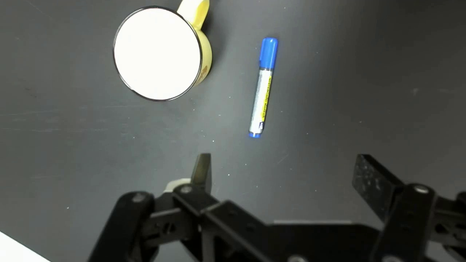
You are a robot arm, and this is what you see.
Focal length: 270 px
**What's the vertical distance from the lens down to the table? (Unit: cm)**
36.6

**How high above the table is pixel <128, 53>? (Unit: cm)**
8.7

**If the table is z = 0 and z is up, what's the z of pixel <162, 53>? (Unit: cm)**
8.6

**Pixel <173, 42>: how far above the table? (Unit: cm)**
8.6

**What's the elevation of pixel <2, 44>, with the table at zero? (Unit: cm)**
0.0

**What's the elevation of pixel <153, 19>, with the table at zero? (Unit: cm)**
8.7

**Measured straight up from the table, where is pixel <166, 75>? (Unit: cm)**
8.6

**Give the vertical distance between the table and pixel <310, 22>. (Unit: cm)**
0.0

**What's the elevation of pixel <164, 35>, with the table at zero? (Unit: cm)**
8.6

